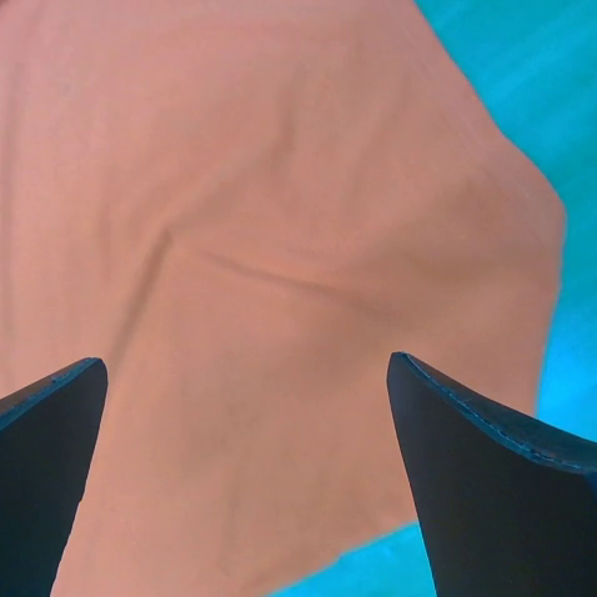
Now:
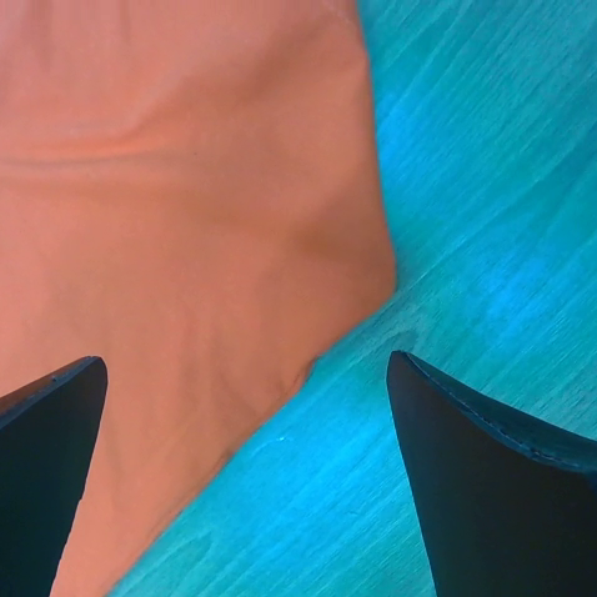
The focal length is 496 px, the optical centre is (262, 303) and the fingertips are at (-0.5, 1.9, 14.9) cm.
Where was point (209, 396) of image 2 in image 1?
[336, 502]
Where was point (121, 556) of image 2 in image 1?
out of view
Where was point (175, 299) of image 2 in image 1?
[329, 414]
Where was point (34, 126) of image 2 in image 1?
[246, 237]
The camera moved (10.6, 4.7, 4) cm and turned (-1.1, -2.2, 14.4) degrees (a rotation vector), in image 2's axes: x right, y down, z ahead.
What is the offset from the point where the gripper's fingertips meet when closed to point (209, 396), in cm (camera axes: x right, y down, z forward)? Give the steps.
In image 1: (336, 502)
Lens distortion: small
Corrected for the turn = (336, 502) rotated by (1.1, 2.2, -14.4) degrees = (401, 466)
Disparity in x = 401 - 209 = 192 px
Pixels from centre = 401 - 262 = 139 px
Depth = (focal length * move right - pixels from centre * move ahead) / disparity = (496 * 10.6 - 139 * 4) / 192 = (5257.6 - 556) / 192 = 4701.6 / 192 = 24.5 cm
Right of the camera = (x - centre x) * depth / focal length = (209 - 262) * 24.5 / 496 = -2.6 cm
Down from the camera = (y - centre y) * depth / focal length = (396 - 303) * 24.5 / 496 = 4.6 cm
From the fingertips = (right, down, depth) - fingertips = (-2.6, 4.6, 24.5) - (-0.5, 1.9, 14.9) = (-2.1, 2.7, 9.6) cm
Between the fingers? no
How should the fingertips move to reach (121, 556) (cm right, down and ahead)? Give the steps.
In image 1: out of view, so can't triangulate
Estimated depth ≈ 27.0 cm
Right of the camera = (x - centre x) * depth / focal length = (121 - 262) * 27.0 / 496 = -7.7 cm
Down from the camera = (y - centre y) * depth / focal length = (556 - 303) * 27.0 / 496 = 13.8 cm
From the fingertips = (right, down, depth) - fingertips = (-7.7, 13.8, 27.0) - (-0.5, 1.9, 14.9) = (-7.2, 11.9, 12.1) cm
Between the fingers? no
